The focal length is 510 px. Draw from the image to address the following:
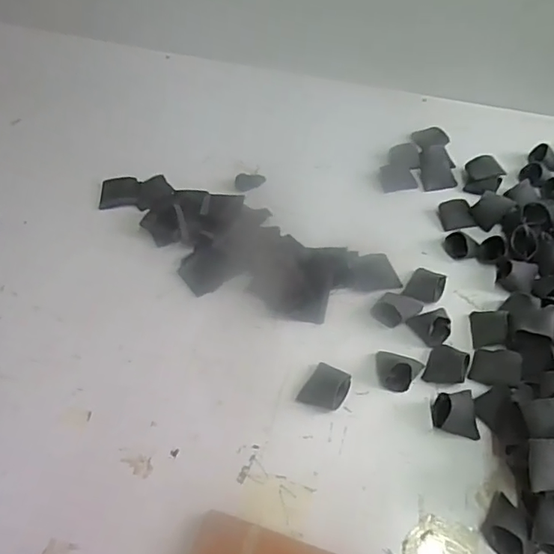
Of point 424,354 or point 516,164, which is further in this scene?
point 516,164

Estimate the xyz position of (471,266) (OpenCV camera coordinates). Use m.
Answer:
(0.220, -0.012, 0.582)

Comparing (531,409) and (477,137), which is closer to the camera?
(531,409)

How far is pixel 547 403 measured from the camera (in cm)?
39.7

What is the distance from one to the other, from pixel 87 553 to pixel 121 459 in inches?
2.88

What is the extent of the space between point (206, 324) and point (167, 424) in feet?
0.358

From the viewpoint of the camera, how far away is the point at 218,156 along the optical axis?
0.708m

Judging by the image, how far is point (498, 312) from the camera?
0.519 m

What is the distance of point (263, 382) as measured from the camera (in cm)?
48.3

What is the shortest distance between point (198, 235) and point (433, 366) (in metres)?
0.290

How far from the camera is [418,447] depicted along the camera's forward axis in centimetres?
44.6

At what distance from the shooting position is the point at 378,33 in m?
1.063

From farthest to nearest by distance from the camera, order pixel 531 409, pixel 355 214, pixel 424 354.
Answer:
1. pixel 355 214
2. pixel 424 354
3. pixel 531 409

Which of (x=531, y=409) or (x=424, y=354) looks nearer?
(x=531, y=409)

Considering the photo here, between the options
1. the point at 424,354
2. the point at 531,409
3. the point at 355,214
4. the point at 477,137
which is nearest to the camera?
the point at 531,409

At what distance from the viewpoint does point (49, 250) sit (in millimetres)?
590

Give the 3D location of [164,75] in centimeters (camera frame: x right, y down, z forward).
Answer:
(-18.8, -33.5, 85.6)

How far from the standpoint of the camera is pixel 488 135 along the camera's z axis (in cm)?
74.6

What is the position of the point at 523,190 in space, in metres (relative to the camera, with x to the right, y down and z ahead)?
(0.310, -0.109, 0.647)

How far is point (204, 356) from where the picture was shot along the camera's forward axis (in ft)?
1.649

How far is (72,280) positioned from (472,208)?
1.552 ft

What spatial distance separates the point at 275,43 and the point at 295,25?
0.056m

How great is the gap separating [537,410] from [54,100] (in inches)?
30.02
